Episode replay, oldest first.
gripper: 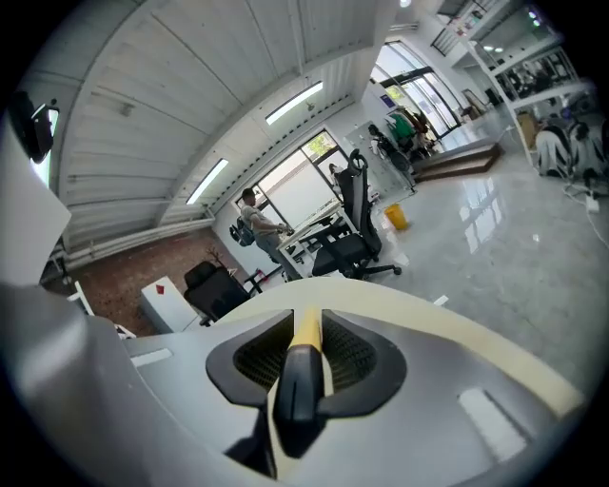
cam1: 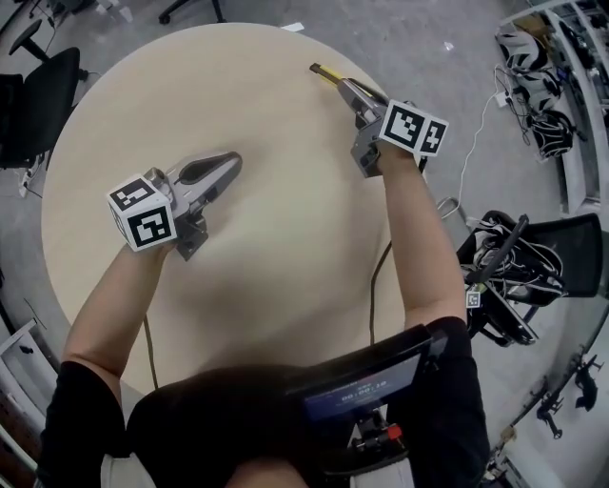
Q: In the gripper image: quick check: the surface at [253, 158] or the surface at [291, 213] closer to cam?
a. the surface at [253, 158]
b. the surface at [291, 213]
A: a
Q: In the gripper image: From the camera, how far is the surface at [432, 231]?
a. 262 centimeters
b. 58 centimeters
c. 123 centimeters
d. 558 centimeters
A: c
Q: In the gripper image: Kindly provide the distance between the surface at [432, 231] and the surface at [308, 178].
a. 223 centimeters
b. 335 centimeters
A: b
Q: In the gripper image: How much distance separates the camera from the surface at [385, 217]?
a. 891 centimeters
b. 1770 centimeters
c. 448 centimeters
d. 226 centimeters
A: d
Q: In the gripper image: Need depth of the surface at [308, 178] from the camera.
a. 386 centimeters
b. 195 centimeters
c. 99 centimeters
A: a
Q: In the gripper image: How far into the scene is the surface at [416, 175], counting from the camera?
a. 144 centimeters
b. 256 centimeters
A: b
